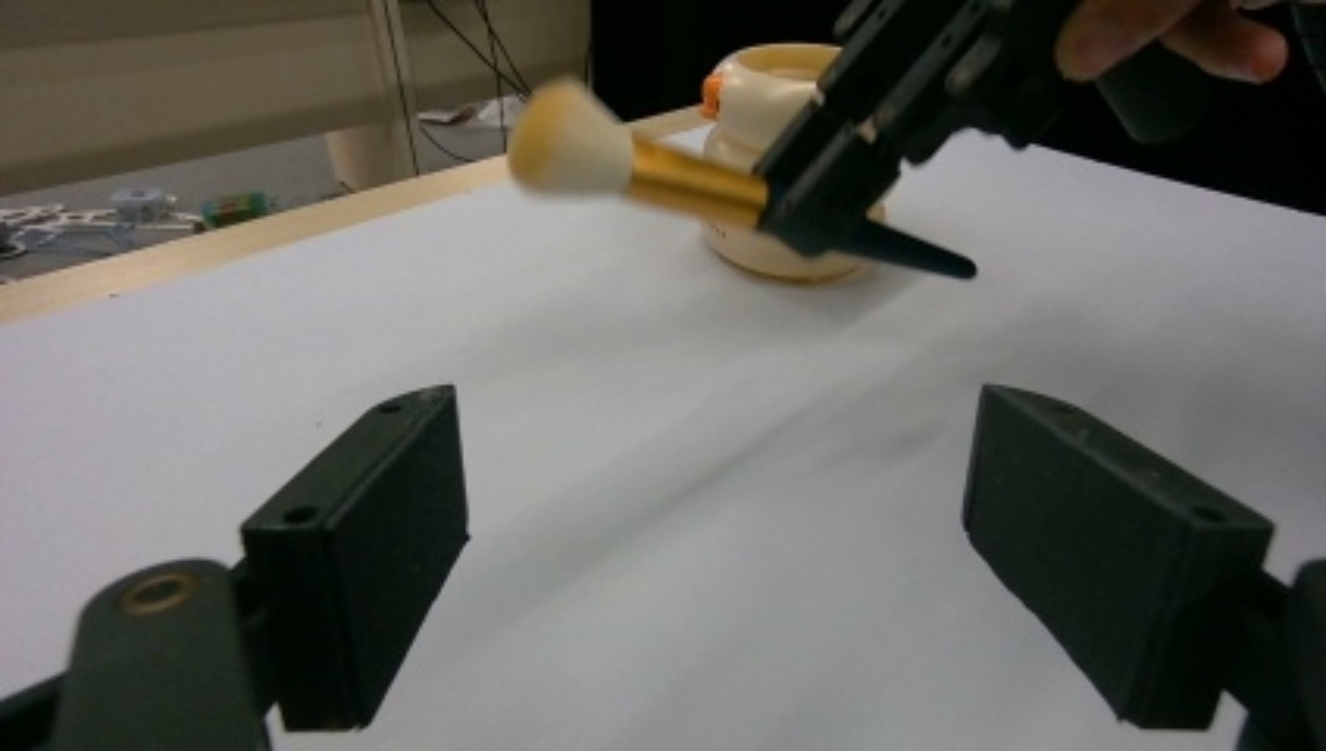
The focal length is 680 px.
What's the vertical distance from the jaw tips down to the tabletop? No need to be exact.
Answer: approx. 111 millimeters
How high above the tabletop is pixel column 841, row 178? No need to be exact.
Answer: approx. 111 millimeters
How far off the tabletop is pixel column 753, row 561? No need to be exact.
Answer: approx. 0 millimeters
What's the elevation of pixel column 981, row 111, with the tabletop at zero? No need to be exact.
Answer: approx. 137 millimeters
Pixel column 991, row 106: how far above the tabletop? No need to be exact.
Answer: approx. 138 millimeters
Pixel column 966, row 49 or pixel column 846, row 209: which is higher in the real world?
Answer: pixel column 966, row 49
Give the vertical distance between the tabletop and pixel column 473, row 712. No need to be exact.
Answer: approx. 0 millimeters
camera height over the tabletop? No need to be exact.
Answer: approx. 185 millimeters
